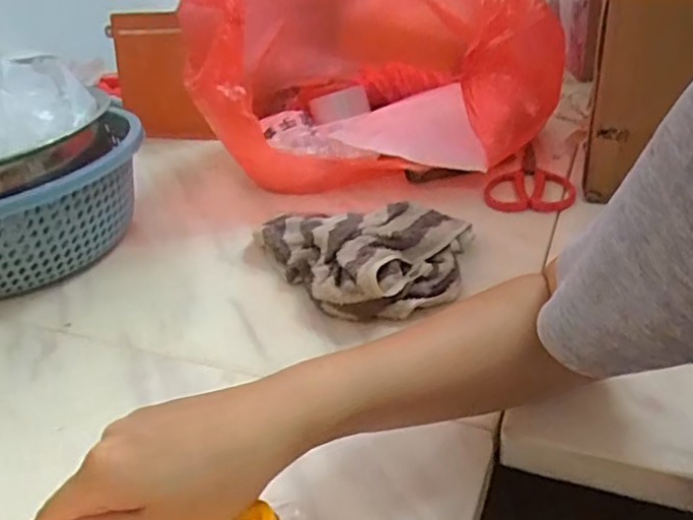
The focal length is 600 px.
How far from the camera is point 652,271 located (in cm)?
25.8

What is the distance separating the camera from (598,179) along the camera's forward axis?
607 mm

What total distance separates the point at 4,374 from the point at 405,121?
54.3 cm

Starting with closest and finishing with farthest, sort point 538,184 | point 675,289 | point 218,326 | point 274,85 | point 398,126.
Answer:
point 675,289
point 218,326
point 538,184
point 398,126
point 274,85

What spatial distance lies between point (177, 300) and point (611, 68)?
0.487 m

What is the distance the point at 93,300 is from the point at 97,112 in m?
0.204

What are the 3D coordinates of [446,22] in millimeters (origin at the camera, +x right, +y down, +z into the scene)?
(159, -374, 934)

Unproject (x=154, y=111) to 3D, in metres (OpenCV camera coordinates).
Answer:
(-0.357, -0.277, 1.121)

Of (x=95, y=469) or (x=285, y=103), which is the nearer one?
(x=95, y=469)

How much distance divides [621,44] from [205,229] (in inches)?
19.09

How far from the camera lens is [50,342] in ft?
1.786

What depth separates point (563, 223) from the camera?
0.625 m

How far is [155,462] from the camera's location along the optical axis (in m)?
0.259

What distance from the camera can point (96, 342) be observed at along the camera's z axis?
538 mm

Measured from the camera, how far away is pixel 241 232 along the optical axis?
0.674m

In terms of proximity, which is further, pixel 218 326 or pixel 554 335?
pixel 218 326

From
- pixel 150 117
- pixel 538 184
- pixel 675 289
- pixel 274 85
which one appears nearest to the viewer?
pixel 675 289

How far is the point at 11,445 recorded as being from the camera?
1.444 ft

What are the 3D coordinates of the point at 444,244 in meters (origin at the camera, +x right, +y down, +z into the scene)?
(0.093, -0.015, 0.559)

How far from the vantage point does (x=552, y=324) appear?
1.009 ft

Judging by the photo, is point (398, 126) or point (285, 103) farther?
point (285, 103)

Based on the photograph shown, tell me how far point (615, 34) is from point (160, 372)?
51.3cm

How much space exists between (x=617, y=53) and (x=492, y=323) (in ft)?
1.208
